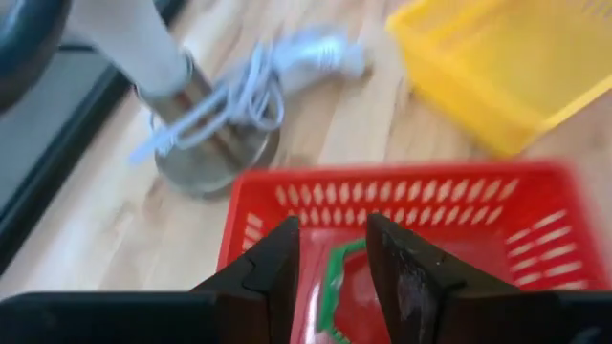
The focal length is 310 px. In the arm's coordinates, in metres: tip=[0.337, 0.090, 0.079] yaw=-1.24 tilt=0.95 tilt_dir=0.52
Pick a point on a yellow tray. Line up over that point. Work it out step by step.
Yellow tray: pixel (509, 57)
Where the gripper would land: (362, 282)
Gap right in the image ≈ 0.122 m
Gap up in the image ≈ 0.149 m
Image right, in the arm's axes = (cos(yaw), sin(yaw)) = (cos(-1.24), sin(-1.24)) = (0.325, -0.946)
Image up, in the arm's axes = (-sin(yaw), cos(yaw)) = (0.946, 0.325)
Move = gap right * image right + gap up * image up = 0.122 * (0.325, -0.946) + 0.149 * (0.946, 0.325) = (0.181, -0.067) m
Goal = tip + move = (0.337, 0.090) + (0.181, -0.067) = (0.518, 0.023) m
Distance to move = sqrt(0.181^2 + (-0.067)^2) = 0.193 m
Lined up before the move (within 0.02 m)? 0.193 >= 0.02, so no
